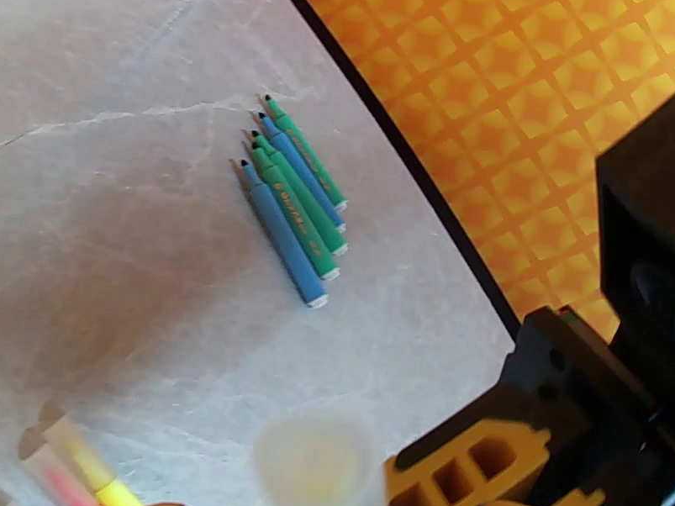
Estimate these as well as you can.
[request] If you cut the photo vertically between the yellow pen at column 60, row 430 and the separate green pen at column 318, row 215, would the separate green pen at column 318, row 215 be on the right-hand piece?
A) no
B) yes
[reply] B
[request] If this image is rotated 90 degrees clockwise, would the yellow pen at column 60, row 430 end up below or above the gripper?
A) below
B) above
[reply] B
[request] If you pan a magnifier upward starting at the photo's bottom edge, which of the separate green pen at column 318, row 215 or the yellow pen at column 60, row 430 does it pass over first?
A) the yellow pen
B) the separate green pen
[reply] A
